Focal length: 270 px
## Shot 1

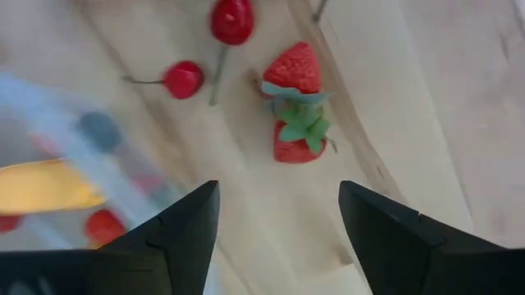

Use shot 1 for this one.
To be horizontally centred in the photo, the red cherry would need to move right.
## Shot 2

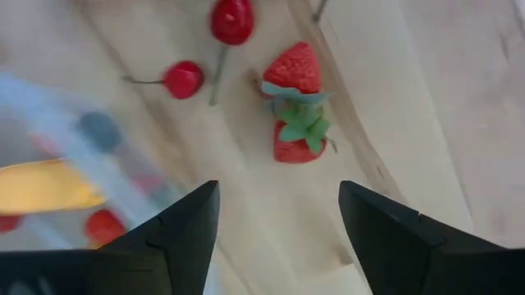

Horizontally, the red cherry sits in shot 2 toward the left.
